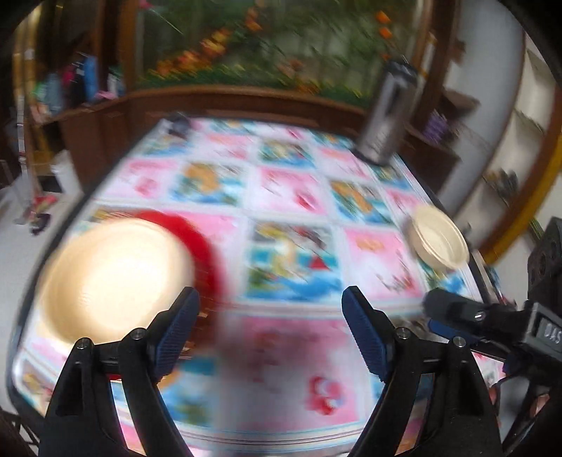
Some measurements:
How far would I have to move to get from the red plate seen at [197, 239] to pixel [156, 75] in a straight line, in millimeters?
1360 mm
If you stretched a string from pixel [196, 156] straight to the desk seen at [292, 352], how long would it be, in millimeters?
410 mm
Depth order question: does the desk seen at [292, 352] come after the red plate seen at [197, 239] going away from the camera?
No
